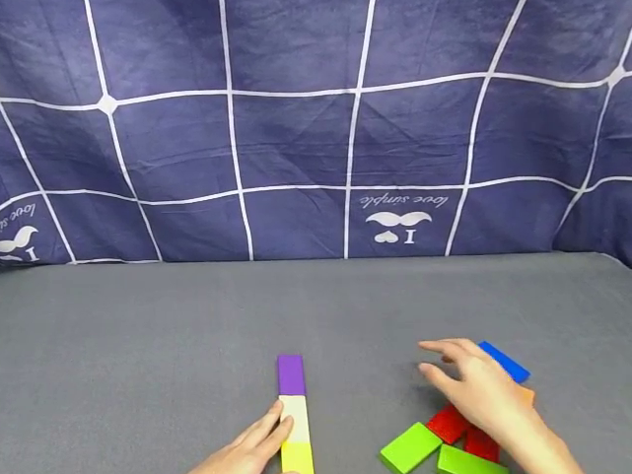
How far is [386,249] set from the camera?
760mm

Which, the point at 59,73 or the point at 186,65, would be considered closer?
the point at 59,73

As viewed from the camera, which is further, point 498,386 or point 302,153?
point 302,153

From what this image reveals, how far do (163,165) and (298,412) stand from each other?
0.379m

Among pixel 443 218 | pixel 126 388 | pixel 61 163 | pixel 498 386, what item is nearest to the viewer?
pixel 498 386

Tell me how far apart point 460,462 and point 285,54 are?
496 millimetres

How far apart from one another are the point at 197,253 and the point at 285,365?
0.845 ft

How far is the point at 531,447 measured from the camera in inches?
15.38

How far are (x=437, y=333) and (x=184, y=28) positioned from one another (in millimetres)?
512

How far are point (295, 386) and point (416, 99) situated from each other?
39.8cm

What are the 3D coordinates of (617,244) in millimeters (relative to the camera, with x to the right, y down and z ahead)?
(432, 16, 783)

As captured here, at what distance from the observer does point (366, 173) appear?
65.1 centimetres

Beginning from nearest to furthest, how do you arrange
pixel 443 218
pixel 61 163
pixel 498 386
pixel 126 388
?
pixel 498 386 → pixel 126 388 → pixel 61 163 → pixel 443 218

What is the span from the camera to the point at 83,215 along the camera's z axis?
64.4 centimetres

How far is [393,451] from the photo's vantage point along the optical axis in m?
0.468

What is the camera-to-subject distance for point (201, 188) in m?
0.629

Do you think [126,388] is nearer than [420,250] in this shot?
Yes

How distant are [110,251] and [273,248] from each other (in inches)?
10.69

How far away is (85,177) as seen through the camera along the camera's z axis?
58.4cm

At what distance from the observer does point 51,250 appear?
66.3 centimetres

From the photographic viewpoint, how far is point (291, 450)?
1.470ft

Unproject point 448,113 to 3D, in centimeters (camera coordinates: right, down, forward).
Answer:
(15.2, -16.3, 60.5)

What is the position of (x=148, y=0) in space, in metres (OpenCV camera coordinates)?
(-0.180, -0.285, 0.484)
